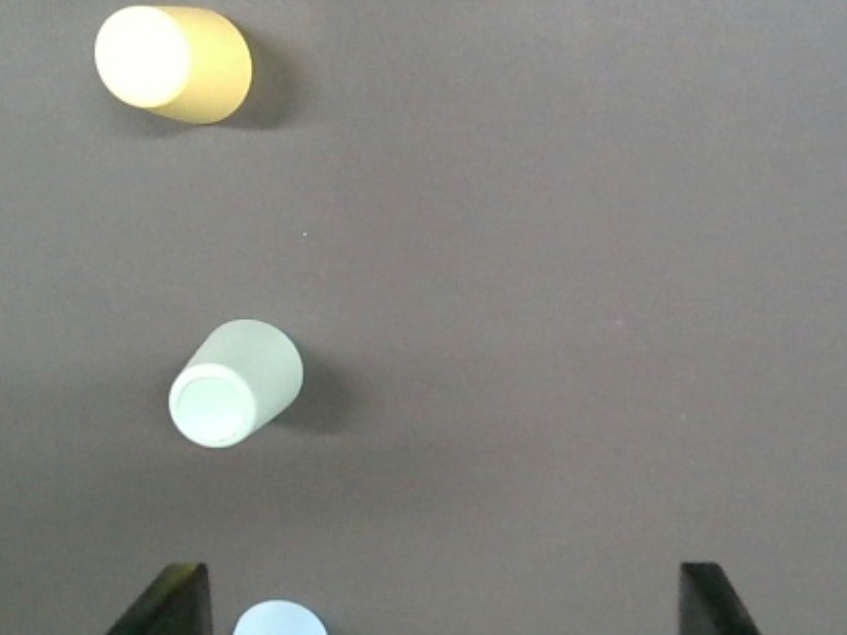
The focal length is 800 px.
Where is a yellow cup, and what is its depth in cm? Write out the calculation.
Location: (176, 60)
Opposite edges: (174, 7), (174, 118)
Apparent span = 118 - 7 = 111 px
Physical span ~ 6.5 cm
Distance from the camera = focal length * physical span / apparent span = 800 * 6.5 / 111 = 46.8 cm
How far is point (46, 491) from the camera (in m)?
0.61
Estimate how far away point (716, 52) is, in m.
0.53
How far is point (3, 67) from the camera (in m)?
0.54
